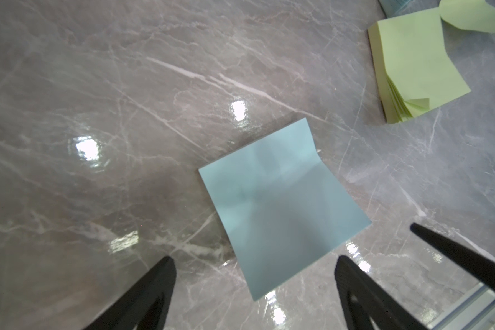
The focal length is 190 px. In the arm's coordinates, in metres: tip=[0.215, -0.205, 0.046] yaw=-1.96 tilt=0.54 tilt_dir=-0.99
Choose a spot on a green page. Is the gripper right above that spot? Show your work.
Green page: at (466, 13)
Spot straight below the gripper: (248, 251)
Gap right in the picture ≈ 0.232 m
Gap up in the picture ≈ 0.185 m
Picture right, in the arm's axes = (cos(yaw), sin(yaw)) = (cos(-1.96), sin(-1.96)) = (-0.379, -0.925)
Picture up, in the arm's axes = (-sin(yaw), cos(yaw)) = (0.925, -0.379)
Move = gap right × picture right + gap up × picture up = 0.232 × (-0.379, -0.925) + 0.185 × (0.925, -0.379) = (0.083, -0.285) m
Target = tip + move = (0.215, -0.205) + (0.083, -0.285) = (0.298, -0.490) m
Length of the move = √(0.083² + (-0.285)²) = 0.297 m
Lined up (within 0.02 m)? 0.297 ≥ 0.02, so no
